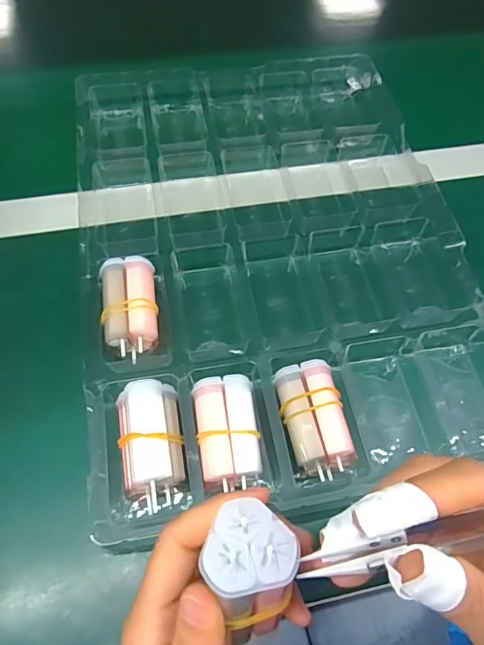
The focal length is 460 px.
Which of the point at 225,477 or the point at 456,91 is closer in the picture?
the point at 225,477

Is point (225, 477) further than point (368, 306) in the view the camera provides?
No

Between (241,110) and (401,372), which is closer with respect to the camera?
(401,372)

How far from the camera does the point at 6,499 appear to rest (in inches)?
11.74

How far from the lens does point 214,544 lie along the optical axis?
17.5cm

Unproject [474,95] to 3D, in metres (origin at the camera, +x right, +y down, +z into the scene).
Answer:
(0.797, -0.776, 1.593)

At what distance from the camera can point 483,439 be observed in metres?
0.300

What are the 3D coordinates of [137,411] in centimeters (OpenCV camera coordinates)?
(-6.2, 5.3, 27.6)

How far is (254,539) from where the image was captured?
0.580 feet

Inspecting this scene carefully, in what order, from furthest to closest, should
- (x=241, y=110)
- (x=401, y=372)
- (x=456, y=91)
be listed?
1. (x=456, y=91)
2. (x=241, y=110)
3. (x=401, y=372)

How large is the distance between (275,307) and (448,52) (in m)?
1.669

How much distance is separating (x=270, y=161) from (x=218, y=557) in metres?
0.340

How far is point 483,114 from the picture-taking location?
5.291 feet

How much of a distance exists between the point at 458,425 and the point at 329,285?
135mm

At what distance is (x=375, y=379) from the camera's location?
320mm

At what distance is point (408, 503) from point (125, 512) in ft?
0.586

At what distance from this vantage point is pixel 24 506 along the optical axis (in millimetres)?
299

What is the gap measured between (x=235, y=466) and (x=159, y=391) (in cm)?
6.5

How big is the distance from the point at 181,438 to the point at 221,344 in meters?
0.077

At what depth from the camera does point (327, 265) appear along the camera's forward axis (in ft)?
1.198

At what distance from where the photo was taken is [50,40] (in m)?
1.523

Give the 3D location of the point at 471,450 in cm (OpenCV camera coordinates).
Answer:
(14.9, 8.3, 29.6)

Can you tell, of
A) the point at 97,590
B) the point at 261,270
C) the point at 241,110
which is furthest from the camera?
the point at 241,110
